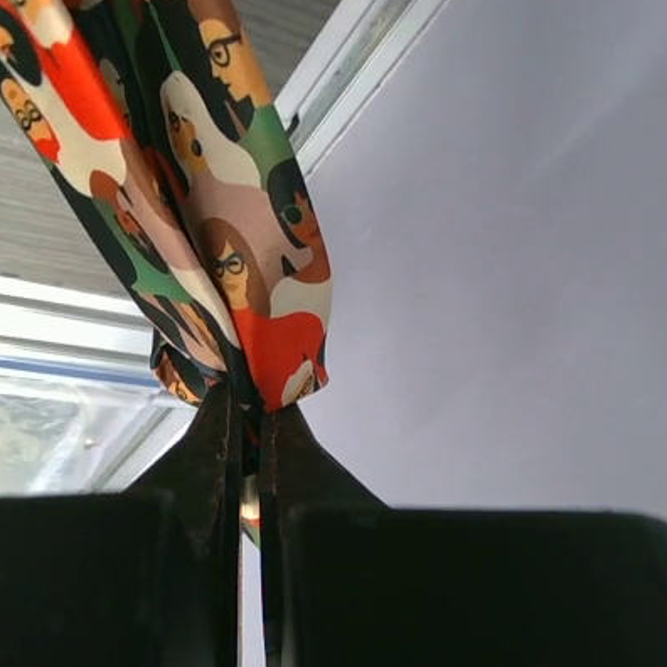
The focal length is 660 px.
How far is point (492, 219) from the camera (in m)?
0.182
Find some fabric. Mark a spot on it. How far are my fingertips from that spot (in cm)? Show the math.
Where the fingertips would meet: at (256, 392), depth: about 14.9 cm
Fabric: at (95, 17), depth: about 11.1 cm
Forward = object depth - fingertip depth = 11.1 - 14.9 = -3.8 cm
Right of the fingertips: about -2.7 cm
Down from the fingertips: about -6.8 cm
Total distance = sqrt(forward^2 + right^2 + down^2) = sqrt((-3.8)^2 + (-2.7)^2 + (-6.8)^2) = 8.2 cm
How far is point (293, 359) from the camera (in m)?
0.127
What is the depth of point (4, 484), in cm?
40.1
